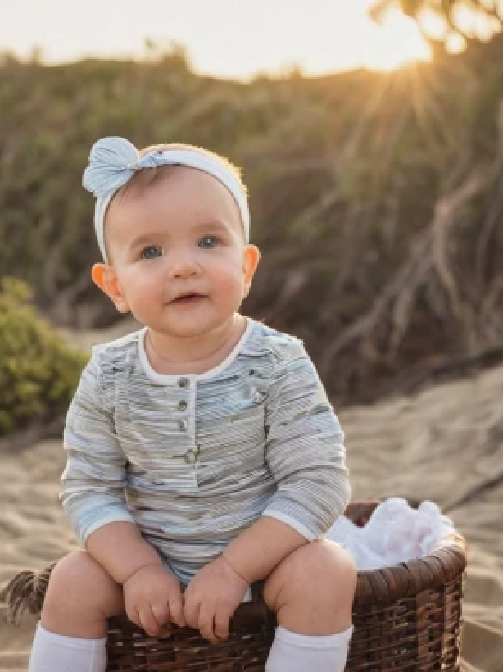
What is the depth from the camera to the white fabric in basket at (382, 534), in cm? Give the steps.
Edge pixels: (329, 539), (436, 504)
Actual size across the view ≈ 26.6 cm
Size in pixels = √((436 − 329)² + (539 − 504)²) = 113 px
Focal length ≈ 1200 px
Depth = focal length × actual size / size in pixels = 1200 × 26.6 / 113 = 282.5 cm
